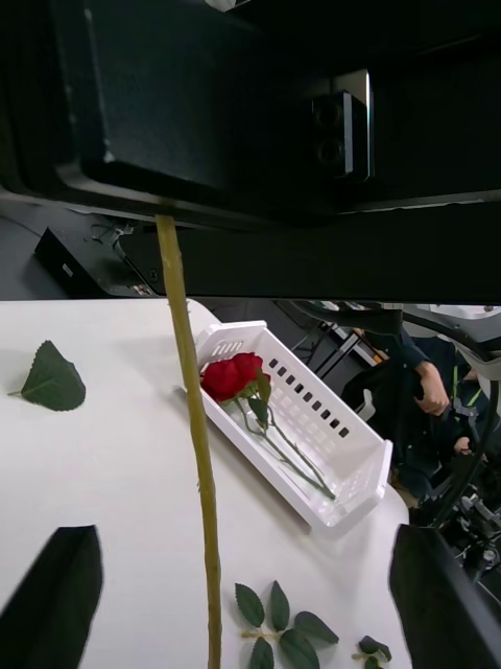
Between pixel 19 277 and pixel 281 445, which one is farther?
pixel 19 277

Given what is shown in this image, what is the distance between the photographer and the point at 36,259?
2.299m

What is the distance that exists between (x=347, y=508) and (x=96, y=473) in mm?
369

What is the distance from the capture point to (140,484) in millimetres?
474

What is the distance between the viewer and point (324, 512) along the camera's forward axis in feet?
2.146

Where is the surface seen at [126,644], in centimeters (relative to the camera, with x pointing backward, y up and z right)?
(-33.1, -25.4, -9.9)

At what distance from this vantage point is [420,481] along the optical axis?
147.5cm

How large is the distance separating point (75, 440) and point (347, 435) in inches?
21.14

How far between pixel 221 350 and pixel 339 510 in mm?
334

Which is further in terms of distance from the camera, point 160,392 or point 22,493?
point 160,392

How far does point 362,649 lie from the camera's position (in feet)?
1.618

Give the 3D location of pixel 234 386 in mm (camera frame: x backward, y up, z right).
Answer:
(-696, -87, -24)

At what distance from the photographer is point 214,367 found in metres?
0.695

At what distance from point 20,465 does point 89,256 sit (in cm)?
209.3

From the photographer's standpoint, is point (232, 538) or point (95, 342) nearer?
point (232, 538)

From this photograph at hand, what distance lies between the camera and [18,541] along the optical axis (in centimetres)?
33.9

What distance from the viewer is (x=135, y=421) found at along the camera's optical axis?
55.4 cm

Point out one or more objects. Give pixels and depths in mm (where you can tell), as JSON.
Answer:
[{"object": "stem", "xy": [193, 419]}, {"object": "single leaf", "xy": [51, 377], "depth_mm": 484}]
